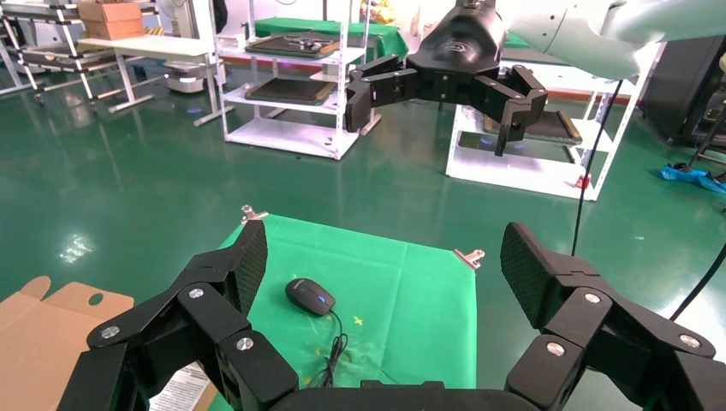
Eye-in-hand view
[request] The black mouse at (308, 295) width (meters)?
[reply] 0.057 meters.
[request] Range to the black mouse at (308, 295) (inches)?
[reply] 29.3 inches.
